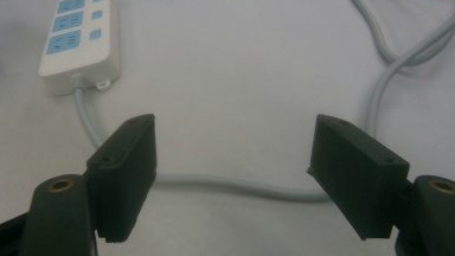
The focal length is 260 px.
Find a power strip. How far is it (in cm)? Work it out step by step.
Pixel: (82, 46)
Edges: (46, 43), (118, 38)
Size in the image = sqrt((118 - 46)**2 + (43 - 38)**2) = 72 px
Actual size ~ 7.5 cm
Depth = focal length * actual size / size in the image = 260 * 7.5 / 72 = 27.1 cm
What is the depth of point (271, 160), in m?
0.190
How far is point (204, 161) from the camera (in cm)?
19.6
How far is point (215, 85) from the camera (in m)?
0.244
